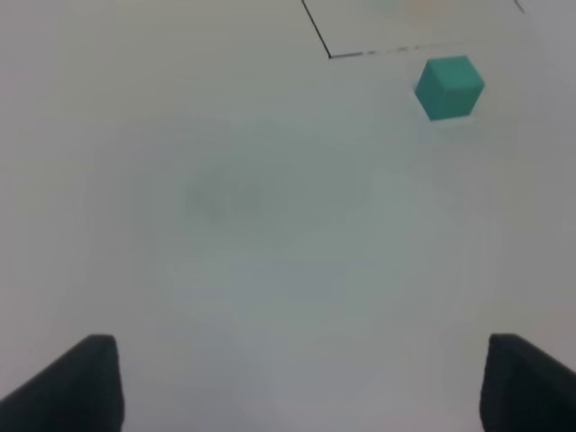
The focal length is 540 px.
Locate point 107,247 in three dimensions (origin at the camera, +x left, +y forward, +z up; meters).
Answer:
(0.132, 0.391, -0.020)

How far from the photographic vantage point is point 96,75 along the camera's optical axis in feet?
1.614

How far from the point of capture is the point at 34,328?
352 millimetres

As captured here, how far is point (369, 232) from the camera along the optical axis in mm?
423

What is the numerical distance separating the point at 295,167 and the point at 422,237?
0.117 metres

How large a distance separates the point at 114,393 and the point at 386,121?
17.10 inches

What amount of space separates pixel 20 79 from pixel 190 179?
0.184 metres

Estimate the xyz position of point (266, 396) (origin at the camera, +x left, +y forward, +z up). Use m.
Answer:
(0.016, 0.341, -0.110)

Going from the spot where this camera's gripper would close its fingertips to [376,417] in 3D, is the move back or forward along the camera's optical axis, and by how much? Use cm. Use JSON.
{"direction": "forward", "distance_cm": 21.7}

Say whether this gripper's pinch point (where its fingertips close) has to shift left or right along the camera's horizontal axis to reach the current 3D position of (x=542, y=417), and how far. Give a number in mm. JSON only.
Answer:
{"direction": "right", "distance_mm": 37}

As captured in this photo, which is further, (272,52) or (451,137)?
(272,52)

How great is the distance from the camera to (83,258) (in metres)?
0.384

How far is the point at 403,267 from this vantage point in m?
0.407

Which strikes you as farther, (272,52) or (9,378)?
(272,52)

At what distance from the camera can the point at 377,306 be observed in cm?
38.6

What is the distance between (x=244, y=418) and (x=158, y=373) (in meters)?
0.060

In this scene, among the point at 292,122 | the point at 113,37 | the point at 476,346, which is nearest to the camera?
the point at 476,346

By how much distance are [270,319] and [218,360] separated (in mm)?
45

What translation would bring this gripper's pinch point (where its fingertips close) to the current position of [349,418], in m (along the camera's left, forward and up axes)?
(-0.032, 0.215, -0.092)

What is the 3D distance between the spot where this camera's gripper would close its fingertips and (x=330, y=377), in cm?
24.0

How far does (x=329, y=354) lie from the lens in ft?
1.187

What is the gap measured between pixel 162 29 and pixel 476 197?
33.7 cm

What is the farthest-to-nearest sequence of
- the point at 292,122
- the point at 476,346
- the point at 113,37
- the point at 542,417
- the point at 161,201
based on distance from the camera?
the point at 113,37, the point at 292,122, the point at 161,201, the point at 476,346, the point at 542,417

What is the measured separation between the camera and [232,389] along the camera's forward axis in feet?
1.121

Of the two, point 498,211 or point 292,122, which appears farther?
point 292,122

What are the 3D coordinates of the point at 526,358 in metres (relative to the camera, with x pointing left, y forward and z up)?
(-0.044, 0.103, -0.026)

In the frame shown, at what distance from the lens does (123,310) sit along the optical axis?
0.365 metres
